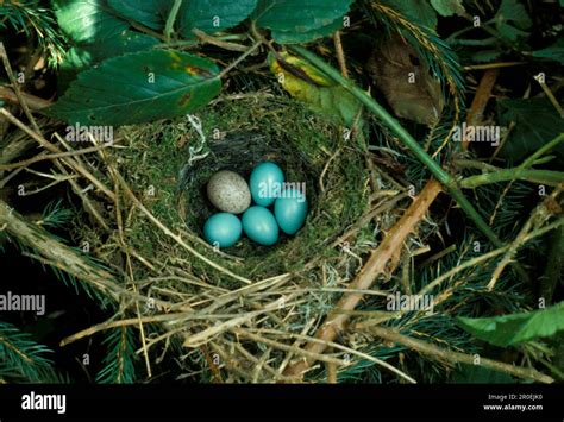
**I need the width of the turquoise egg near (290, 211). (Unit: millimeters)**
13

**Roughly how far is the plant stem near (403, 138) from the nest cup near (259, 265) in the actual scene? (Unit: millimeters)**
77

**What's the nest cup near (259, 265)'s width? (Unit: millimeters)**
112

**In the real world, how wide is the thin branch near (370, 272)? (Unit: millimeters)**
6

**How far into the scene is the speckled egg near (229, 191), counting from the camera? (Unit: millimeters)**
544

